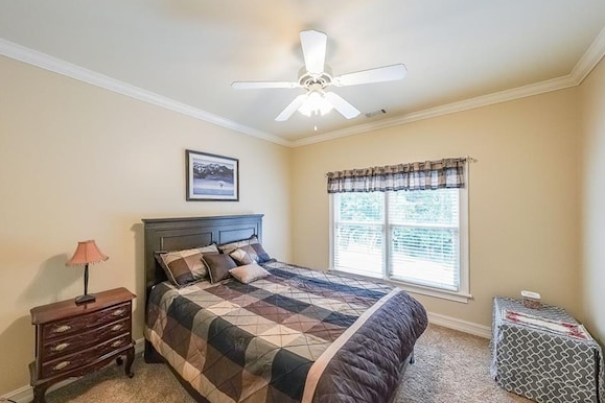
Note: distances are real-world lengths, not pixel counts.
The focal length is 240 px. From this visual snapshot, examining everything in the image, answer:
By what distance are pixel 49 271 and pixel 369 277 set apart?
3.49 metres

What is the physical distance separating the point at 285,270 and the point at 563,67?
3.21m

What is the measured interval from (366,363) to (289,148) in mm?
3668

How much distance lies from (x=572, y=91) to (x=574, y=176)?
799 mm

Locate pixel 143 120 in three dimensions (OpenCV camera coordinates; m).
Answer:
(-1.67, -0.84, 2.49)

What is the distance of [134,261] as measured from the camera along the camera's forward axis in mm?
2350

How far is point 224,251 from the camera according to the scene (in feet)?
9.39

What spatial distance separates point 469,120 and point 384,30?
180cm

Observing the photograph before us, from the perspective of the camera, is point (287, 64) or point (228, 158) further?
point (228, 158)

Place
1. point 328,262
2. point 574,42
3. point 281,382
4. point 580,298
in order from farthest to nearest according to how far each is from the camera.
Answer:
point 328,262 > point 580,298 > point 574,42 > point 281,382

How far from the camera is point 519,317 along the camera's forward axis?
216cm

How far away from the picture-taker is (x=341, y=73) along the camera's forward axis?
2.23 meters

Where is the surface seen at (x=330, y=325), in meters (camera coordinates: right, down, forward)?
(0.18, 0.83, 1.61)

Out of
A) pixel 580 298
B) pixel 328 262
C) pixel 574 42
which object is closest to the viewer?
pixel 574 42

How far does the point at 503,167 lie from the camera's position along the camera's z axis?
2735mm

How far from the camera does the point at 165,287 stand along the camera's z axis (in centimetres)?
226

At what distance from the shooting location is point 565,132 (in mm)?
2468

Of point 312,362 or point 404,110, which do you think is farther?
point 404,110

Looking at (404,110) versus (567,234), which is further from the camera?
(404,110)

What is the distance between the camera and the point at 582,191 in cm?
233

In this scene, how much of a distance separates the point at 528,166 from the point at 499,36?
4.67 ft

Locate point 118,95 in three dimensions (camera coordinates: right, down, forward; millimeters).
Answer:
(-1795, -1025, 2312)

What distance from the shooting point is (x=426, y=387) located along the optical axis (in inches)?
77.3
